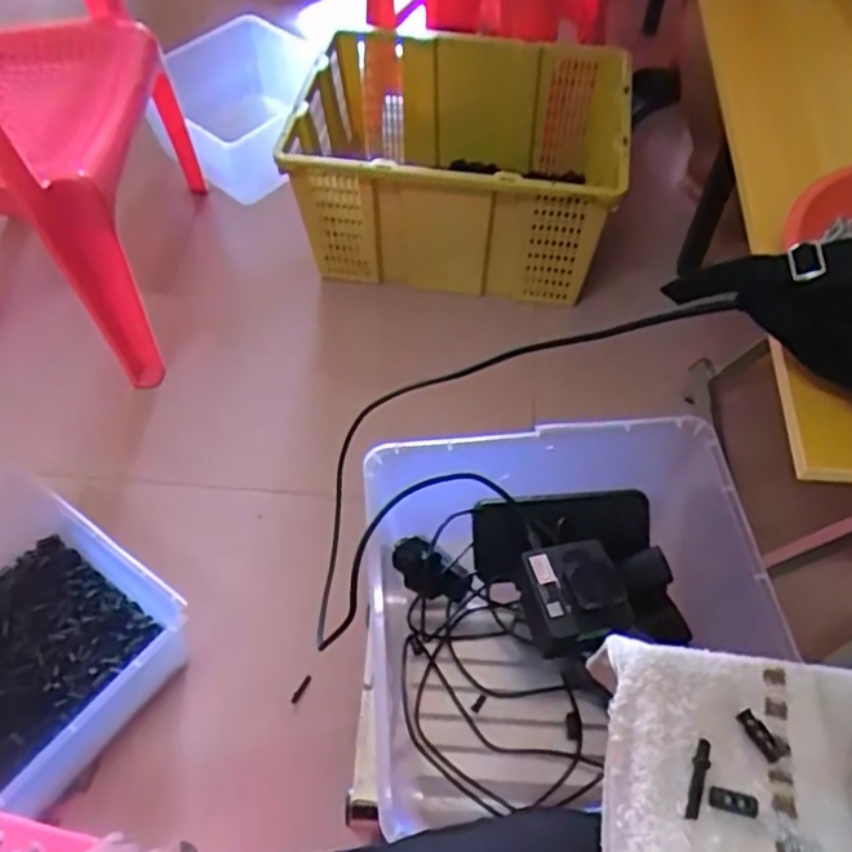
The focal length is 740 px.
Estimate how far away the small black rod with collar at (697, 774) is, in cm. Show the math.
Edges: (704, 738), (692, 820)
Physical size ≈ 3.8 cm
Size in pixels = √((704 - 692)² + (820 - 738)²) = 83 px
Depth = focal length · physical size / size in pixels = 740 · 3.8 / 83 = 33.9 cm
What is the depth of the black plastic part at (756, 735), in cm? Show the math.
Edges: (740, 711), (779, 759)
Physical size ≈ 2.9 cm
Size in pixels = √((779 - 740)² + (759 - 711)²) = 62 px
Depth = focal length · physical size / size in pixels = 740 · 2.9 / 62 = 34.6 cm
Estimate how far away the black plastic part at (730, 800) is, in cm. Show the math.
Edges: (708, 795), (758, 808)
Physical size ≈ 2.4 cm
Size in pixels = √((758 - 708)² + (808 - 795)²) = 52 px
Depth = focal length · physical size / size in pixels = 740 · 2.4 / 52 = 34.2 cm
